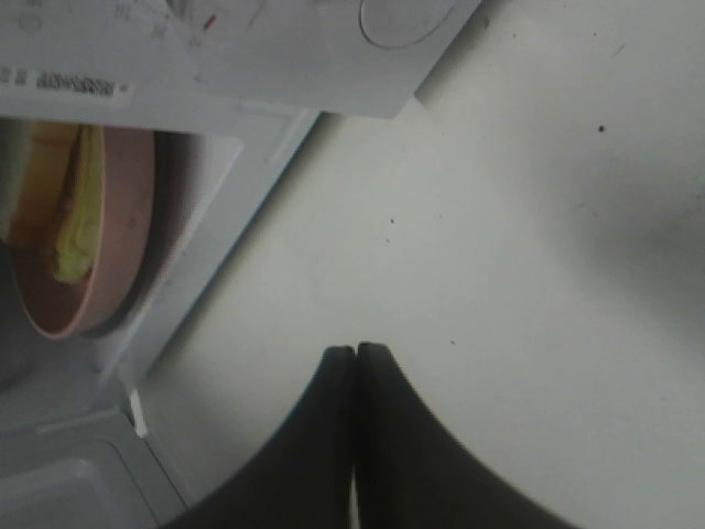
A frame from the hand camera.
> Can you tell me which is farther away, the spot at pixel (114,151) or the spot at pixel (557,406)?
the spot at pixel (114,151)
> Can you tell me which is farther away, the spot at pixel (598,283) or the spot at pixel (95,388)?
the spot at pixel (95,388)
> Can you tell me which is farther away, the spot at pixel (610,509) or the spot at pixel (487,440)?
the spot at pixel (487,440)
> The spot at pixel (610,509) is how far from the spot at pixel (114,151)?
0.236 m
